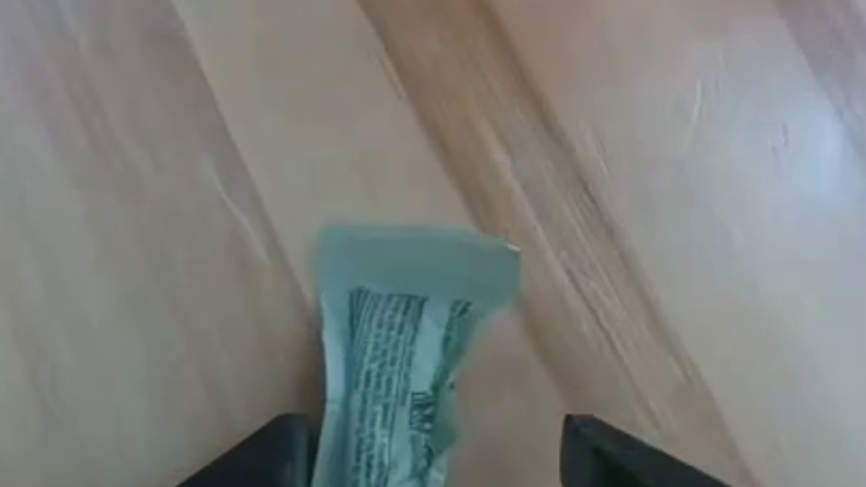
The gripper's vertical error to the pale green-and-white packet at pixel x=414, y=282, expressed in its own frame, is 2.5 cm up.
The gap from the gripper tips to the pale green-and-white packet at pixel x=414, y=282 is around 2.7 cm.
